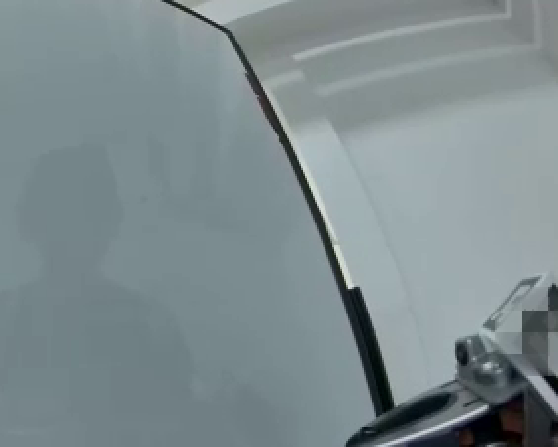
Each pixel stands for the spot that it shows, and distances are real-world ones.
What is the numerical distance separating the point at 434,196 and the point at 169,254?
73.1cm

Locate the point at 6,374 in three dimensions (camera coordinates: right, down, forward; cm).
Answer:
(-14.1, 7.3, 10.0)

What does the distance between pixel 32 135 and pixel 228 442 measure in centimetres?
28.0

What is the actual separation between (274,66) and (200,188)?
0.790 meters

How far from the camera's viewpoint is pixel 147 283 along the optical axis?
19.5 cm

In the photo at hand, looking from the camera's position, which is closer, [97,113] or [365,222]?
[97,113]

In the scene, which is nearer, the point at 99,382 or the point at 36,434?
the point at 36,434

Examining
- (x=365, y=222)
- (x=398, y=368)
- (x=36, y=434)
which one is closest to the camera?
(x=36, y=434)

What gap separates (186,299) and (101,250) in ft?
0.243

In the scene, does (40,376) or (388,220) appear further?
(388,220)

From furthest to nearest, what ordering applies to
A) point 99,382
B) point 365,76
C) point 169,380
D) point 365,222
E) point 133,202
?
point 365,76, point 365,222, point 133,202, point 169,380, point 99,382

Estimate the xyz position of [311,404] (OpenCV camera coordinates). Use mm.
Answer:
(39, 172, 259)

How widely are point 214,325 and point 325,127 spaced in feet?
2.362

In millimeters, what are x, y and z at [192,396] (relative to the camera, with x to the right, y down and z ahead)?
(-56, 119, 176)

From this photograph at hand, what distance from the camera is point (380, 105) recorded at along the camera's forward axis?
0.884 metres

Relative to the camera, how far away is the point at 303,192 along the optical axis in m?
0.451

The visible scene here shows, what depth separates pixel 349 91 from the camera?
35.94 inches

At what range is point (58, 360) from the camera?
12.5 centimetres

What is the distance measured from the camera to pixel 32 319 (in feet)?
0.413

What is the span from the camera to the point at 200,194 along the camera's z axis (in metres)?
0.287

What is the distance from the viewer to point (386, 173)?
802 millimetres

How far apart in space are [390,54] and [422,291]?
0.746 meters

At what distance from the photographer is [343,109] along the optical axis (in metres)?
0.890
